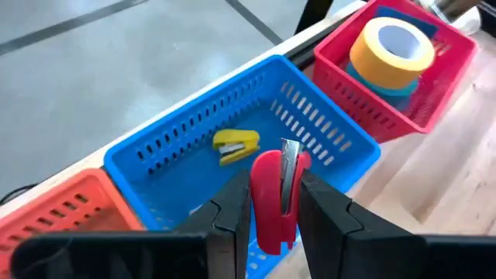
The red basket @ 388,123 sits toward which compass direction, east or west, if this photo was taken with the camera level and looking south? West.
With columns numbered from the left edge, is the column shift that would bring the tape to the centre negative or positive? Negative.
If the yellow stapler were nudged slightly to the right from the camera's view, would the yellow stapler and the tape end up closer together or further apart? Closer together.
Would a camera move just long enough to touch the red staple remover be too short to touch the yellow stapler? Yes.
